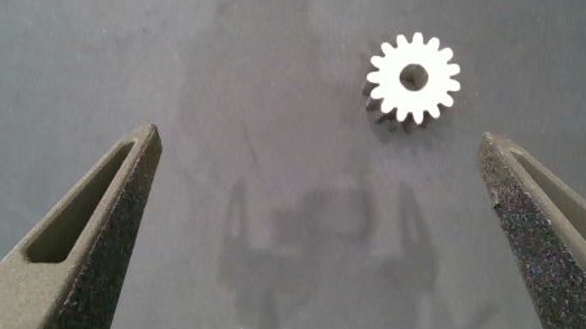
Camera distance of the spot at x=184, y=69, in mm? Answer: 273 mm
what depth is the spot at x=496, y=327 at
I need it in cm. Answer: 25.5 cm
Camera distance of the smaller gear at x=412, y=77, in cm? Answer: 25.2 cm
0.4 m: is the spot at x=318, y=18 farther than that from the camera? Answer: No
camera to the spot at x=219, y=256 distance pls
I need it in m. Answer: 0.267 m
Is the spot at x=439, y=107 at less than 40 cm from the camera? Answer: Yes
